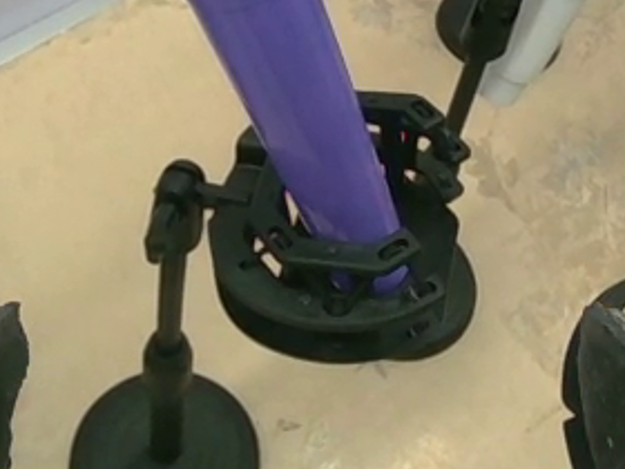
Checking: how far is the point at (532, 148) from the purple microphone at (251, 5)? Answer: 54.4 cm
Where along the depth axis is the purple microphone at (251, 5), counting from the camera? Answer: 24.6 cm
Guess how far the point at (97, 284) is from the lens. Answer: 64.4 cm
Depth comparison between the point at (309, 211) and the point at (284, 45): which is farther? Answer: the point at (309, 211)
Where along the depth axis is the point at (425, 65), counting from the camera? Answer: 79.3 cm
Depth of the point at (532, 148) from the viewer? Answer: 75.4 cm
